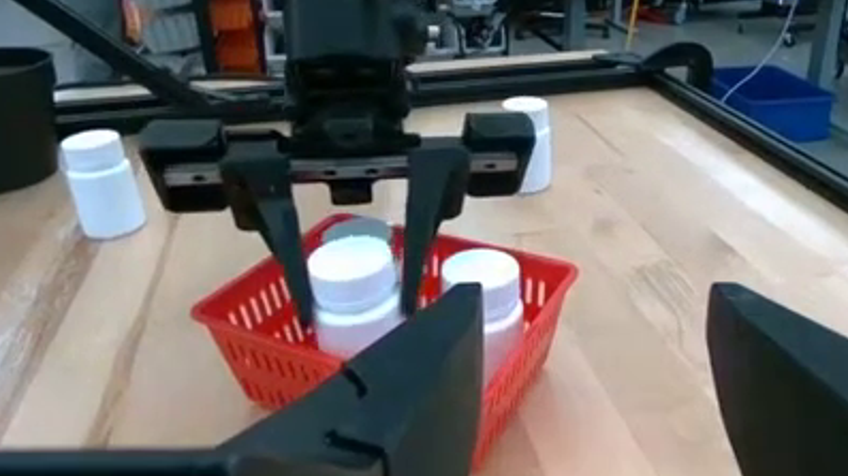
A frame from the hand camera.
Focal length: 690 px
By the rule that equal-sized things look smaller with distance, which of two equal-sized objects at these positions would seem smallest, the white cap seen at column 355, row 261 or the bottle seen at column 103, row 186?
Options: the white cap | the bottle
Answer:
the bottle
For an observer way out past the bottle seen at column 103, row 186 and the white cap seen at column 355, row 261, facing the camera, which would be the foreground object, the bottle seen at column 103, row 186 or the white cap seen at column 355, row 261?
Options: the bottle | the white cap
Answer:
the bottle
If this photo were mirrored left-to-right, would the white cap seen at column 355, row 261 appear on the left or right of the bottle seen at column 103, row 186?
Options: left | right
Answer:
left
Rotate this picture by 180°. Which side is the bottle seen at column 103, row 186 on relative to the white cap seen at column 355, row 261, left or right?
Options: right | left
Answer:
right
